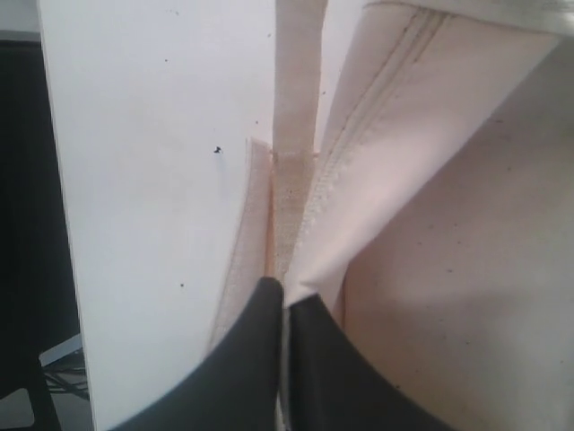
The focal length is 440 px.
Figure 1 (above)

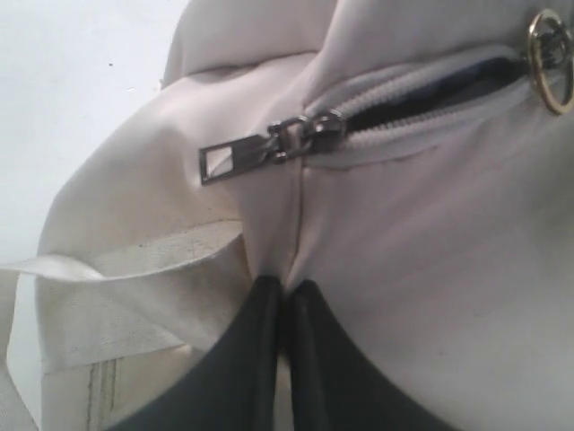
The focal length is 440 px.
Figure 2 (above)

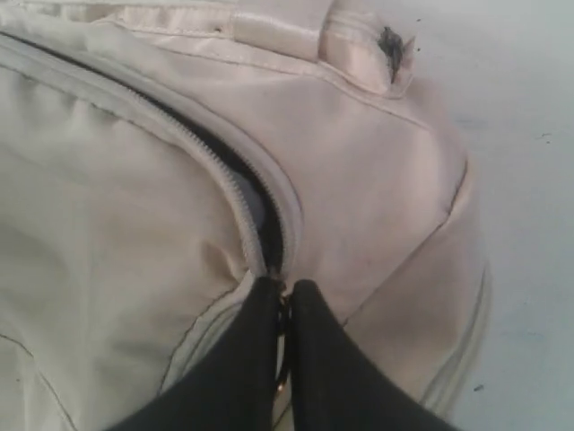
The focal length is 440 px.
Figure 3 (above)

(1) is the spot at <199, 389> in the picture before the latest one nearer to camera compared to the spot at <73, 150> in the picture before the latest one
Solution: yes
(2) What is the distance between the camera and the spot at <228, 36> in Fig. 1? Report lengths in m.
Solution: roughly 0.206 m
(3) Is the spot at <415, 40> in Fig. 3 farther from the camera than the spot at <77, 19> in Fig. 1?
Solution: yes
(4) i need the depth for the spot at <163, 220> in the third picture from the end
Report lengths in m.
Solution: roughly 0.216 m
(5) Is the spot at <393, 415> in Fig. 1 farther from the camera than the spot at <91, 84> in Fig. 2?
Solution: no
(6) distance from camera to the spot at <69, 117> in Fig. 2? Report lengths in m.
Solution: roughly 0.254 m
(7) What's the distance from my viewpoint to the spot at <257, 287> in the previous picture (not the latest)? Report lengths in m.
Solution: roughly 0.109 m
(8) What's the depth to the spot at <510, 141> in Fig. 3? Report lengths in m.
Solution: roughly 0.316 m
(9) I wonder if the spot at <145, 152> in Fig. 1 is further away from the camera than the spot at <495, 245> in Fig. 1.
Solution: yes
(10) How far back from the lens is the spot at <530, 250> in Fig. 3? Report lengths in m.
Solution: roughly 0.309 m
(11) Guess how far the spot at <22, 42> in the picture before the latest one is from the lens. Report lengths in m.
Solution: roughly 0.265 m
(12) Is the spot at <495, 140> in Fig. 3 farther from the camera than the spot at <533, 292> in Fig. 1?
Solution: yes
